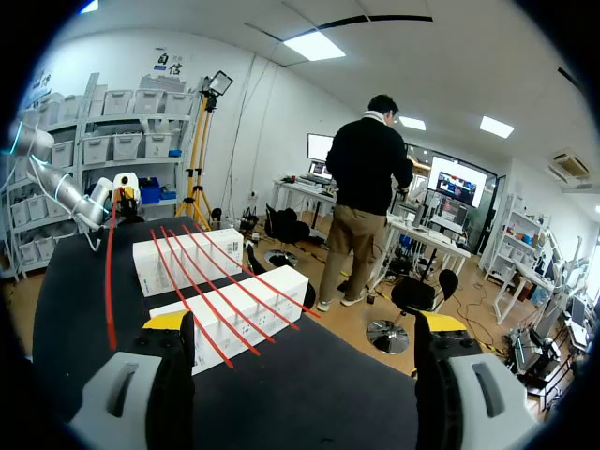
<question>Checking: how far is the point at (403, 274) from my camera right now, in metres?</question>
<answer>I'd estimate 2.264 metres.</answer>
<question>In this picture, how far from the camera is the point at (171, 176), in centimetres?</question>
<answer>About 191.4 centimetres from the camera.</answer>
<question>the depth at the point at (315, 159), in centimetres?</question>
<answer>261.3 centimetres.</answer>
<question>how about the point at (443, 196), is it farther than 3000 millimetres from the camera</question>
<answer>No.</answer>
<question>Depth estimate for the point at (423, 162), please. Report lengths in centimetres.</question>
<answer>I'd estimate 482.1 centimetres.</answer>
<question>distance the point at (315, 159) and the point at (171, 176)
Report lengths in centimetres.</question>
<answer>Estimated: 191.3 centimetres.</answer>
